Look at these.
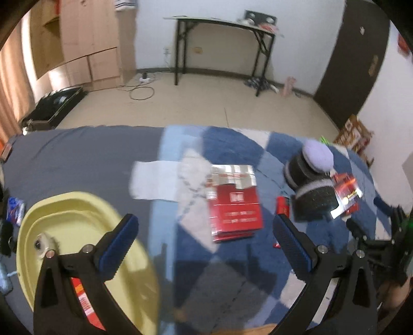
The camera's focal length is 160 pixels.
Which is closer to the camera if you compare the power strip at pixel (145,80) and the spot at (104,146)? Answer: the spot at (104,146)
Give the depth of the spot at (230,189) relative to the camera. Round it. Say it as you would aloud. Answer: twenty centimetres
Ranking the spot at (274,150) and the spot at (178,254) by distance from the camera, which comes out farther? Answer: the spot at (274,150)
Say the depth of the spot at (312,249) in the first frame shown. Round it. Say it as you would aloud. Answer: six centimetres
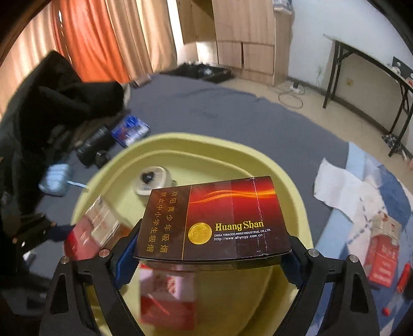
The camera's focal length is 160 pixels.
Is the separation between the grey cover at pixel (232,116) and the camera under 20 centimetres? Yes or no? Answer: no
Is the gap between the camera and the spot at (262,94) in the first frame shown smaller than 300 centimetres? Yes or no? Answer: yes
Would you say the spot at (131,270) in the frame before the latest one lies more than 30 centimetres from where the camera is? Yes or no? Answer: no
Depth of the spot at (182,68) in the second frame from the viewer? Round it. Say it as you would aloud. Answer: one hundred fifty-nine centimetres
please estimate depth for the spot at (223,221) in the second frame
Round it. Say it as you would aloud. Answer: nine centimetres
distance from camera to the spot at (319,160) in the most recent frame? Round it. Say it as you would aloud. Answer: twenty-three centimetres
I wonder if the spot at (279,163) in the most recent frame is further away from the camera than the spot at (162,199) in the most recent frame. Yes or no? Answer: yes
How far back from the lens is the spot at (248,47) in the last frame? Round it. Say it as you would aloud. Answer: one hundred twenty-one centimetres
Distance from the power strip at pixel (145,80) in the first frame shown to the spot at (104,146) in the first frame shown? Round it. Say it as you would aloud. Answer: one hundred fifty-five centimetres
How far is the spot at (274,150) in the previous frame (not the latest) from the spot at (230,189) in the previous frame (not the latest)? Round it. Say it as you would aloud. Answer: sixteen centimetres
